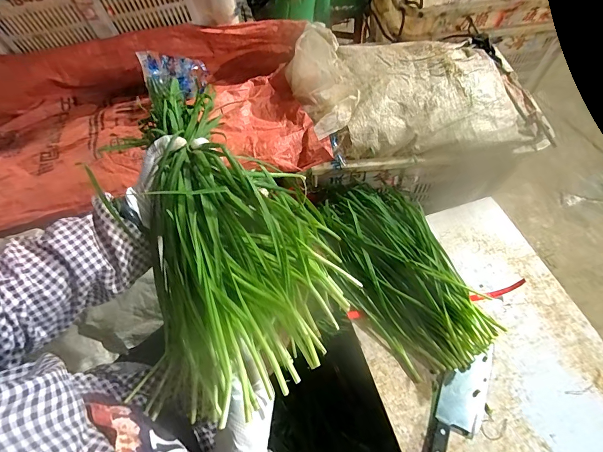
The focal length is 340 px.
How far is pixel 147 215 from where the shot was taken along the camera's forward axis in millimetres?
438

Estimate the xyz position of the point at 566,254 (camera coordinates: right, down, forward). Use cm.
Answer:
(80.5, 8.6, 102.1)

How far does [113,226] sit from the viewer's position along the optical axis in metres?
0.402

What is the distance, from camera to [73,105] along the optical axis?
842mm

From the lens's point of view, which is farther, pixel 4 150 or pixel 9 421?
pixel 4 150

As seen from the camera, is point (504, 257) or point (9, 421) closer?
point (9, 421)

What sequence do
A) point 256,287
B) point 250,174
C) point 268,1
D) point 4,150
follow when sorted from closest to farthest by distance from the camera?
point 256,287 < point 250,174 < point 4,150 < point 268,1

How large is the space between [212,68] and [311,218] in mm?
619

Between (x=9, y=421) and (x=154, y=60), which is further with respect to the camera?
(x=154, y=60)

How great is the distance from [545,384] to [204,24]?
1.041 metres

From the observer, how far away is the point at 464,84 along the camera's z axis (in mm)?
785

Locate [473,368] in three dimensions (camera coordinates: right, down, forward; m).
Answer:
(0.295, 0.245, 0.575)

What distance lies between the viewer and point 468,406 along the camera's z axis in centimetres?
54.3

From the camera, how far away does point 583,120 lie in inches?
50.47

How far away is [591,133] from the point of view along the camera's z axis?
1275 millimetres

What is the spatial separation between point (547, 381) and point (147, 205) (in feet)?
2.253

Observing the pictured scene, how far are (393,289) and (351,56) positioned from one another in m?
0.659

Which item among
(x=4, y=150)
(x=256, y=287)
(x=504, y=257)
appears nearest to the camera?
(x=256, y=287)

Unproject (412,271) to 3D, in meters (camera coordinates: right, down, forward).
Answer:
(0.204, 0.084, 0.615)

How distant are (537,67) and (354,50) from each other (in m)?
0.751

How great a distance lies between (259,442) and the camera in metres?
0.372

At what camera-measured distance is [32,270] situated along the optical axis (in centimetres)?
37.1

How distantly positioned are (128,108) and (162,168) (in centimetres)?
48.0
